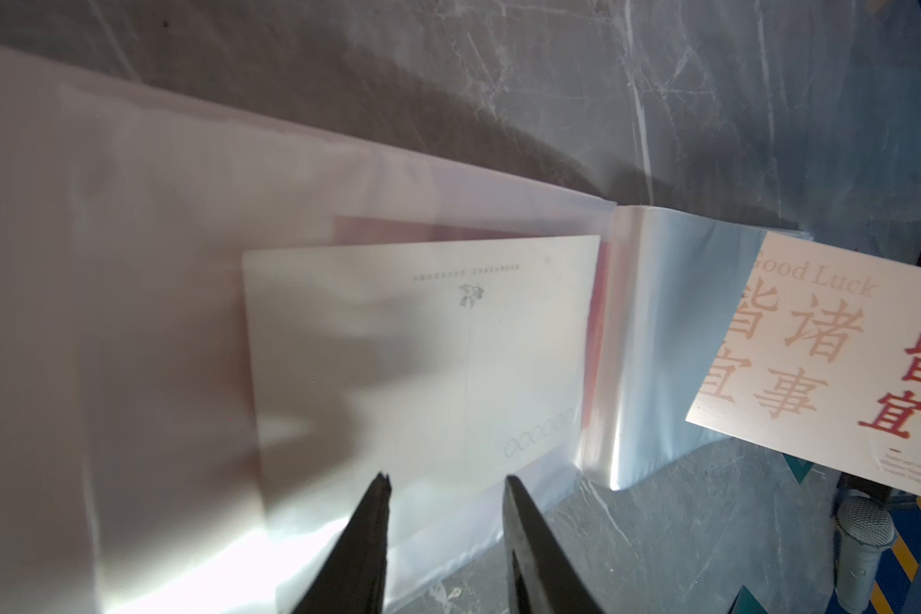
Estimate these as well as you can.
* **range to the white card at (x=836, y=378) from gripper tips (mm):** 179
